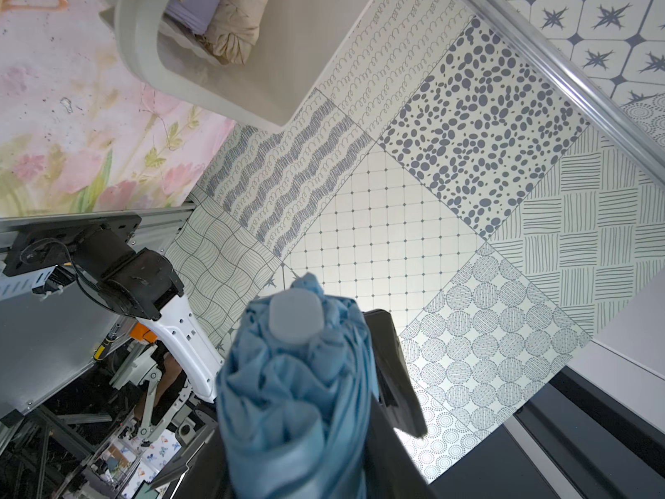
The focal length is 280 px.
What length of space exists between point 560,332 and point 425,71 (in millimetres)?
659

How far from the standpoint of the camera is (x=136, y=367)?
1.135 meters

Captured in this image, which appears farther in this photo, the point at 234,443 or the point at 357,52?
the point at 357,52

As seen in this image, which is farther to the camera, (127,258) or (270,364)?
(127,258)

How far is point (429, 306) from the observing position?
2.381ft

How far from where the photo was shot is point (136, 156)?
0.377 m

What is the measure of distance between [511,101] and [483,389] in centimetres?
64.6

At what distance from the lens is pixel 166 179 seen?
480 millimetres

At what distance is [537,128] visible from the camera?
67.0 centimetres

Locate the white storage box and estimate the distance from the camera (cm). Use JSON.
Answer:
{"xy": [134, 52], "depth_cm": 11.3}

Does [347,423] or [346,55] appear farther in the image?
[346,55]

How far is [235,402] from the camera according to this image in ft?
0.214

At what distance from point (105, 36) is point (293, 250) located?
517 mm

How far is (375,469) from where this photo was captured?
0.225 feet

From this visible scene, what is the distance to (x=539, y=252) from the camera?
0.709 m

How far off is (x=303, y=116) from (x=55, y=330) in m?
0.656

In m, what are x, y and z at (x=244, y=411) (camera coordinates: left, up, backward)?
(0.022, -0.036, -0.066)

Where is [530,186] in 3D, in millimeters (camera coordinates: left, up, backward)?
(-444, 135, -688)
